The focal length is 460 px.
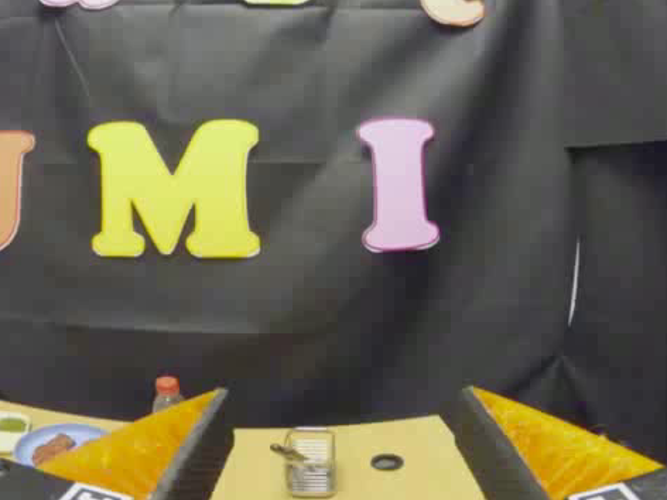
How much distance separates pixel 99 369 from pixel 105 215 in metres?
0.388

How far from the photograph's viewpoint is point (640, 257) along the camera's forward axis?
74.4 centimetres

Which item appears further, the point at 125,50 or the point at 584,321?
the point at 584,321

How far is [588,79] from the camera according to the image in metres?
0.811

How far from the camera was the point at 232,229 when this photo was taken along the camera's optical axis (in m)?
0.897

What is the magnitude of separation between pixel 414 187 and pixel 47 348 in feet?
2.982

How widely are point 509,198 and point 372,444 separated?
2.111ft

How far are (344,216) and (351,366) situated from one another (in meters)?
0.378

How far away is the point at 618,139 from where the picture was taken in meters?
0.757

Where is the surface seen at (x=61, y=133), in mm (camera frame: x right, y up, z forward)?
(-582, 262, 808)

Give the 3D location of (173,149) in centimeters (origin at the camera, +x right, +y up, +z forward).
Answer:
(-32.4, 22.4, 85.1)

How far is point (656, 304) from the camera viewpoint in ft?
2.298

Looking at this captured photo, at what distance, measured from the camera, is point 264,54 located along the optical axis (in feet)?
2.774

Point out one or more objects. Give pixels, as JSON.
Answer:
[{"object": "small wire rack", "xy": [310, 462]}]

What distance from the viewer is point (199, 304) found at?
0.906m

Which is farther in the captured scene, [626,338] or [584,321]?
[584,321]

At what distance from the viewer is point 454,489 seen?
0.601m
